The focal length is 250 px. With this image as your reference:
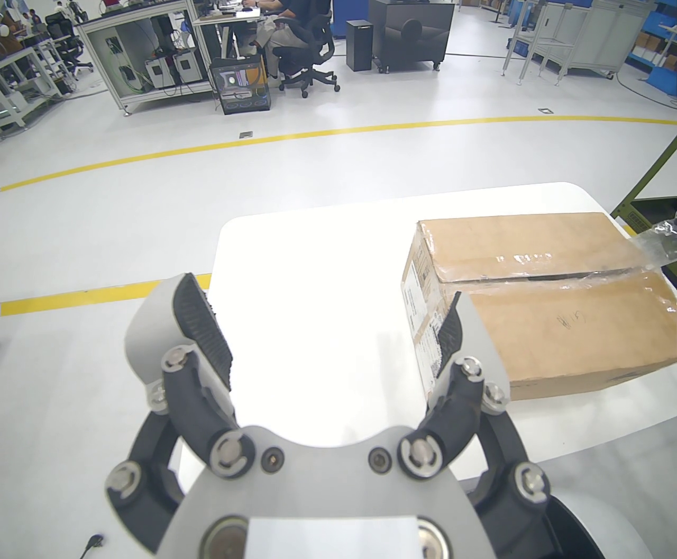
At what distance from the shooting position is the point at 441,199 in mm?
655

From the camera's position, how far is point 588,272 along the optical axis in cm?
31.1

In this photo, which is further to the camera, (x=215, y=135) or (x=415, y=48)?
(x=415, y=48)

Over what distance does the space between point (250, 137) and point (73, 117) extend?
7.965ft

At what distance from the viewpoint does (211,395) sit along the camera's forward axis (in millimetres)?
78

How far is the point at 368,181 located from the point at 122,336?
5.492 ft

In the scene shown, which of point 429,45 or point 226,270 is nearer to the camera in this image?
point 226,270

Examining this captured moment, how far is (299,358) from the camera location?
0.432 m

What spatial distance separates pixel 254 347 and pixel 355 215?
0.397 m

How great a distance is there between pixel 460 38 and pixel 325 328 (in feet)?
18.705

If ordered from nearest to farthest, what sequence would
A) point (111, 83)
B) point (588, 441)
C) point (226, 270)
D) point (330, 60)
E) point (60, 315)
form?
1. point (588, 441)
2. point (226, 270)
3. point (60, 315)
4. point (111, 83)
5. point (330, 60)

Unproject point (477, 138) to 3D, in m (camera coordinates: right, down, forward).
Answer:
(1.260, -1.210, 2.055)

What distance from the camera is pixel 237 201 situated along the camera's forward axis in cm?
166.6

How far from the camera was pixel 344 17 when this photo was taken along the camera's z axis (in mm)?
3437

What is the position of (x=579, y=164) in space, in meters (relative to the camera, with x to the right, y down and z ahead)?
(1.986, -0.930, 1.835)

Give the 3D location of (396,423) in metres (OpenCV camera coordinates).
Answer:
(0.102, 0.210, 0.371)

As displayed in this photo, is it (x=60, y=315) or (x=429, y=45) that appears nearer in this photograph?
(x=60, y=315)

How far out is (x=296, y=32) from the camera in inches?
88.31

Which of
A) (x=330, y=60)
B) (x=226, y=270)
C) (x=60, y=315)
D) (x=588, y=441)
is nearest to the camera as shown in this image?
(x=588, y=441)

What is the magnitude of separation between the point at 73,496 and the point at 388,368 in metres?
1.212

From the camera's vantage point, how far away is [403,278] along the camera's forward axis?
470mm

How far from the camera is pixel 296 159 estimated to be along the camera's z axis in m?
1.941

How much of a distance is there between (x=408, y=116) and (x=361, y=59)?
140.0cm
